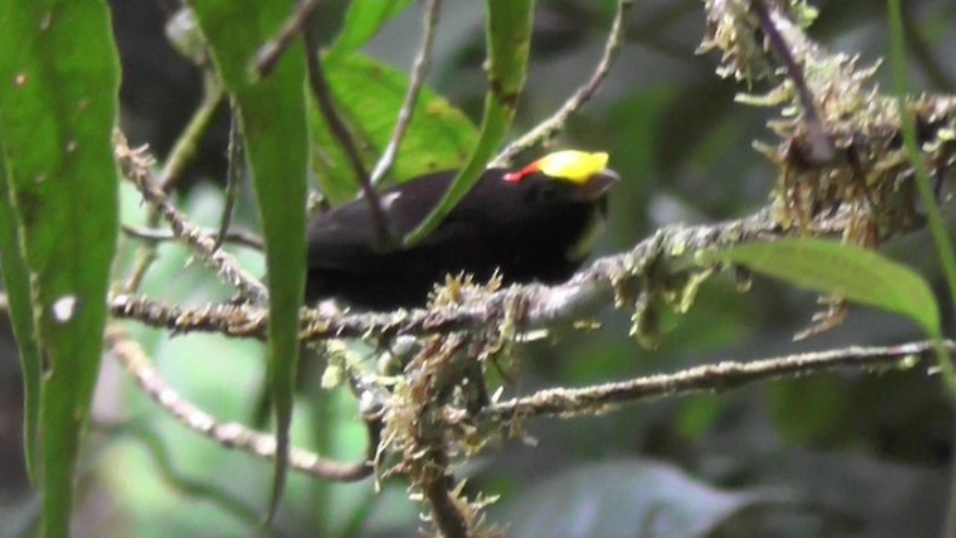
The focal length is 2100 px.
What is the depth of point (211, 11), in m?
0.372
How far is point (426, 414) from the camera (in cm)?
55.6
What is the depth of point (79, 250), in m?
0.392
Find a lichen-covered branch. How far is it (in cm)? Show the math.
Position in the image: (701, 381)
Edge pixels: (477, 417), (952, 341)
Apparent span = sqrt((952 - 477)^2 + (417 - 341)^2) = 481 px
Physical span ≈ 12.5 cm
Depth = focal length * physical span / apparent span = 2100 * 12.5 / 481 = 54.6 cm
